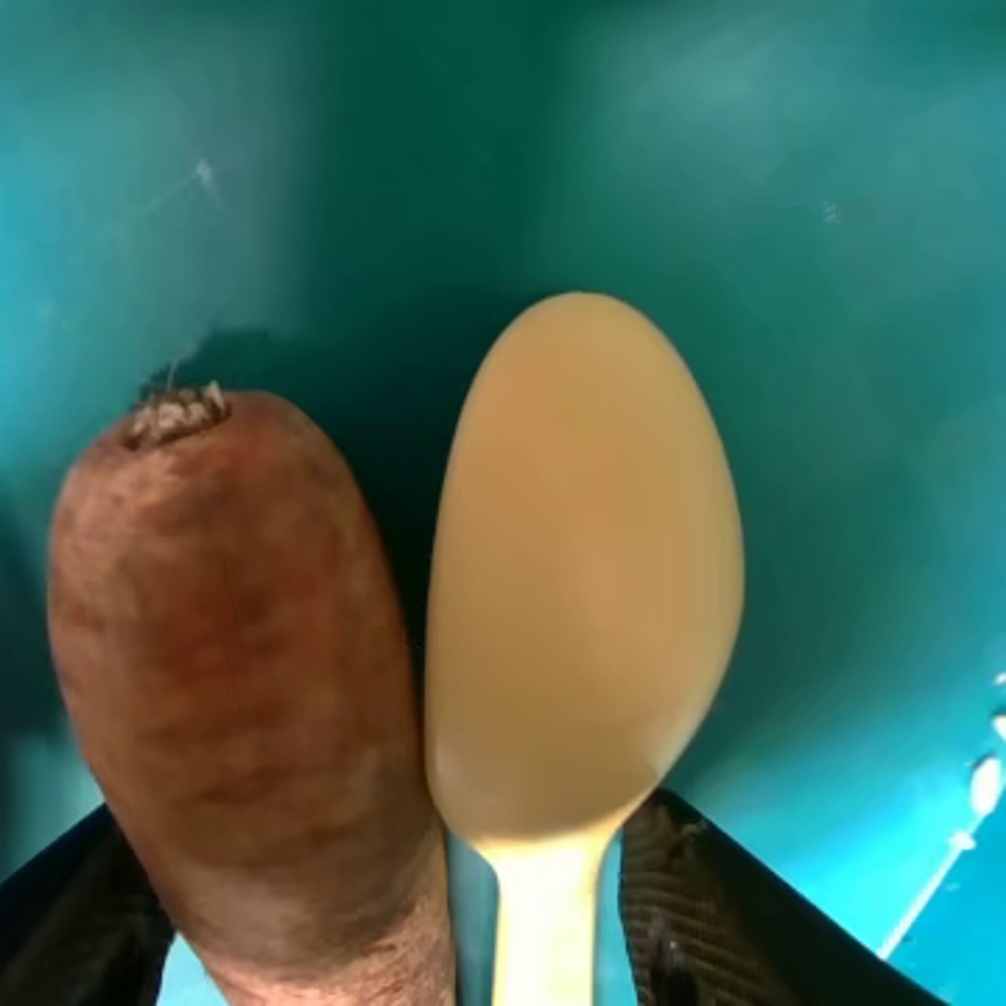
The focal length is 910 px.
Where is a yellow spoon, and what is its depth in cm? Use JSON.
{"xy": [585, 560], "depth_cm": 7.1}
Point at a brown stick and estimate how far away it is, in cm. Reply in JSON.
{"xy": [252, 697], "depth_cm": 6.4}
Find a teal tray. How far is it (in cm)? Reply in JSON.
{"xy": [850, 227], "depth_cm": 7.0}
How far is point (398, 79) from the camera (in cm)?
6.6
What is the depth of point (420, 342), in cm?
7.5
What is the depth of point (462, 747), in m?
0.075
